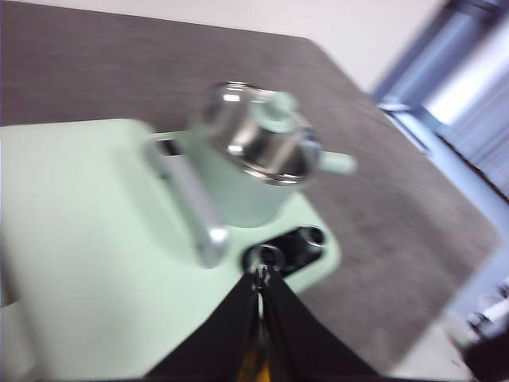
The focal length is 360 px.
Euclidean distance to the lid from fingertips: 30.8 cm
